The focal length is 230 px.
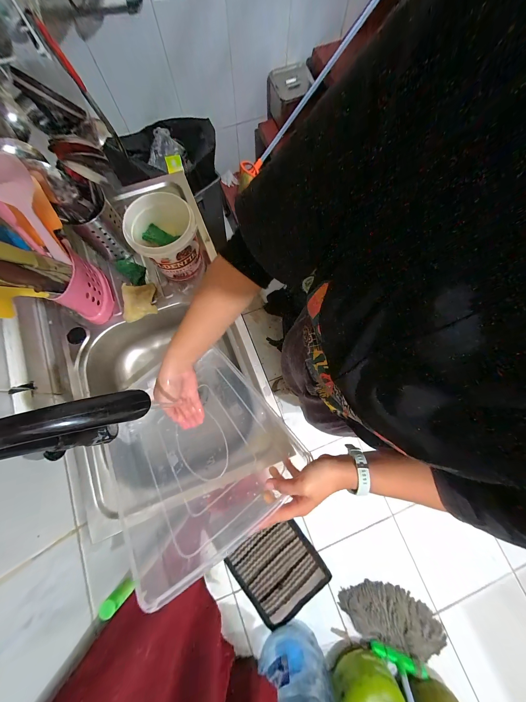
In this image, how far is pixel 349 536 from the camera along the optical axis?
1100 mm

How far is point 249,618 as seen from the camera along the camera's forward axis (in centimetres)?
100.0

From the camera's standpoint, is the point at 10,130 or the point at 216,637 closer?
the point at 10,130

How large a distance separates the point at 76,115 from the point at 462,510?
944mm

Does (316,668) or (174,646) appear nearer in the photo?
(174,646)

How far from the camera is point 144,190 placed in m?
0.586

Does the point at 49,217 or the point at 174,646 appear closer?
the point at 49,217

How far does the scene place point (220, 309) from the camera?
1.088 feet

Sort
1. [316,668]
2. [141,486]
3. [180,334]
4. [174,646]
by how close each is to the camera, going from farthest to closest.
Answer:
[316,668]
[174,646]
[141,486]
[180,334]

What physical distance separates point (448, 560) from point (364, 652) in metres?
0.558

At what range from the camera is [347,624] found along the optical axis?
0.987 meters

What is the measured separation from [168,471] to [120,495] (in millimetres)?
99

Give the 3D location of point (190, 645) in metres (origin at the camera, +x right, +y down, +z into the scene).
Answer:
(-0.231, 0.931, 0.730)

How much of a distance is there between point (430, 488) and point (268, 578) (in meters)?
1.101

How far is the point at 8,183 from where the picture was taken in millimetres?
254

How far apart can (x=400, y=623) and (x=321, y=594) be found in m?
0.329

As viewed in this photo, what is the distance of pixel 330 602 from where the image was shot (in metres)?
1.012

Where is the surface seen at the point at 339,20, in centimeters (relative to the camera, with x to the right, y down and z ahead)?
(28.9, -124.6, 87.1)

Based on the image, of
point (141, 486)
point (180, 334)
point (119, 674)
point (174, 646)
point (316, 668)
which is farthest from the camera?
point (316, 668)

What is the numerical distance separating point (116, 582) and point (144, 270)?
0.621 m

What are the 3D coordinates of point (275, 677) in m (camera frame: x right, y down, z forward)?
(0.044, 1.115, 0.786)

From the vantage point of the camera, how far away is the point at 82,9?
27.70 inches

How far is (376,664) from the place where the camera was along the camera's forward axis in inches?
35.12
